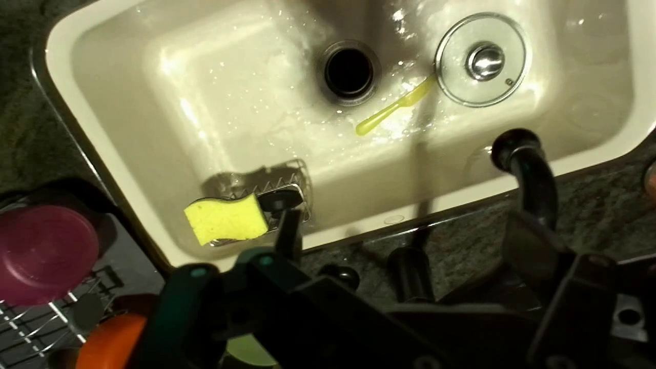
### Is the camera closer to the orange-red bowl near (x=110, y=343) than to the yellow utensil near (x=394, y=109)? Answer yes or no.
Yes.

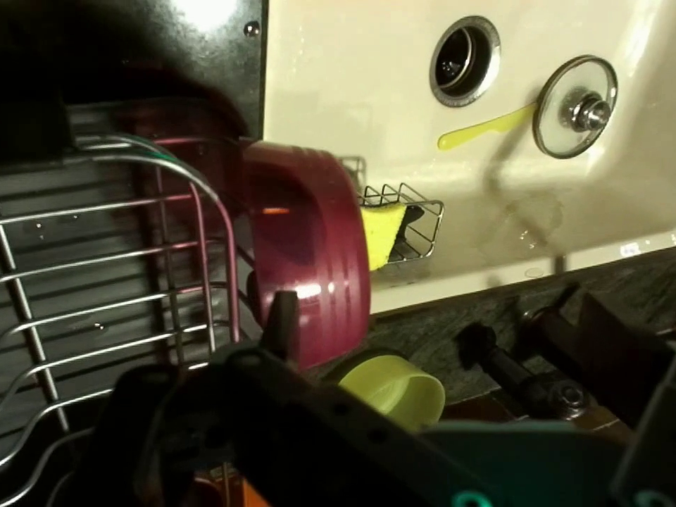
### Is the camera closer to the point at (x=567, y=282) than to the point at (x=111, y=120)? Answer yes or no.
No.

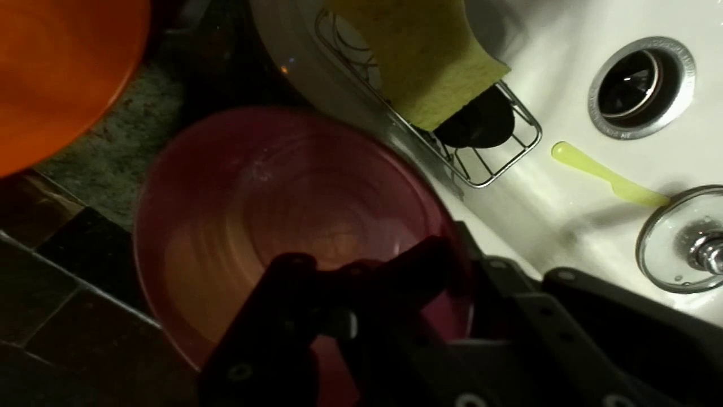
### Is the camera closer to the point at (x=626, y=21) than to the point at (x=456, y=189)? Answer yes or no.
No.

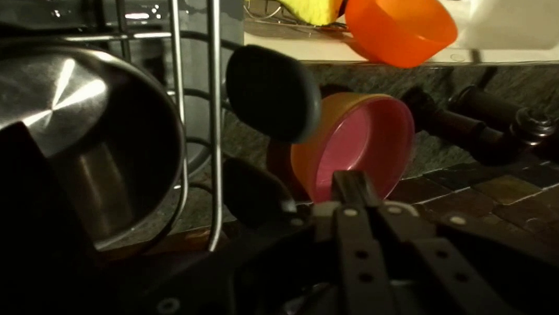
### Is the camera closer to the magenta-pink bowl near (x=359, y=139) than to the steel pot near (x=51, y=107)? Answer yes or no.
No.

